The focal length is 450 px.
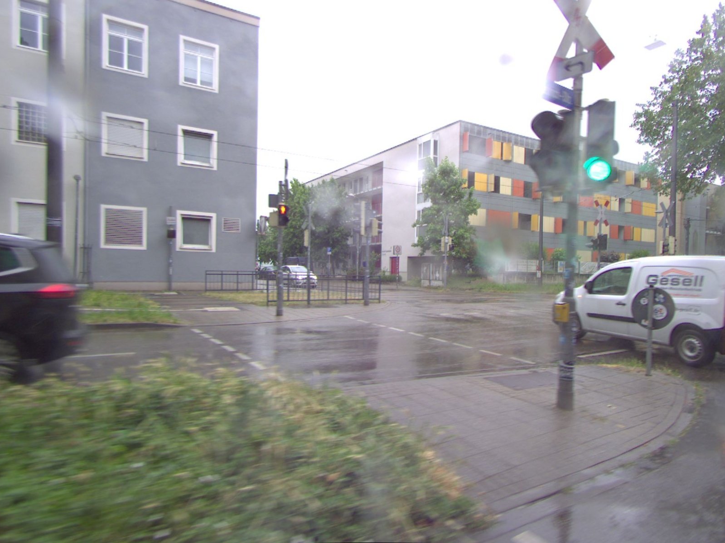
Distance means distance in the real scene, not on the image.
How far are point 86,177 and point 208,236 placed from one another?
5.41 metres

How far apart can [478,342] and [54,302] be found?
22.3ft

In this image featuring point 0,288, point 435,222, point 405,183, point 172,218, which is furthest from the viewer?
point 405,183

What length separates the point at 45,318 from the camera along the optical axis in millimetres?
4875

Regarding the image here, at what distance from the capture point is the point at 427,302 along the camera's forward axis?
1575cm

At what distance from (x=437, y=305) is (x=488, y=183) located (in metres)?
24.5

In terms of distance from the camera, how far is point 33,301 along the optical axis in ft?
15.8

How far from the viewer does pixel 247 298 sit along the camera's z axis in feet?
49.6

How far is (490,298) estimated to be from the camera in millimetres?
17513

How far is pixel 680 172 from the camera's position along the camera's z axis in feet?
107

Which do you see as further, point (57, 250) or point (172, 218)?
point (172, 218)

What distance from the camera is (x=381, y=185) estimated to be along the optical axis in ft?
148

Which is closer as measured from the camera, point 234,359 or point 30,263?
point 30,263

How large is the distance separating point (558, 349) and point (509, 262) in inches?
1102

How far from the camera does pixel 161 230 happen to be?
20.7 metres

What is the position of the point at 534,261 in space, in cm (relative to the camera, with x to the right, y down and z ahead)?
(1274, -69, 3277)

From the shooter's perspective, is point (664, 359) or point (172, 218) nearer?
point (664, 359)

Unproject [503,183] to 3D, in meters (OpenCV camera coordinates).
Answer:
(11.98, -7.21, 37.73)

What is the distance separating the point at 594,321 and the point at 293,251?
45994mm

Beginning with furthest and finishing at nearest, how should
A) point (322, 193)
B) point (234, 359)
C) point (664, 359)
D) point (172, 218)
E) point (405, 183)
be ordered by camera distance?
point (322, 193), point (405, 183), point (234, 359), point (172, 218), point (664, 359)

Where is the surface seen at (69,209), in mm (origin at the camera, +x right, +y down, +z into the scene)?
(-12213, -2492, 18964)

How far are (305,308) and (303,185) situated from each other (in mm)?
40458

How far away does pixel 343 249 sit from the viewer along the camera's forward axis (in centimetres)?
4767
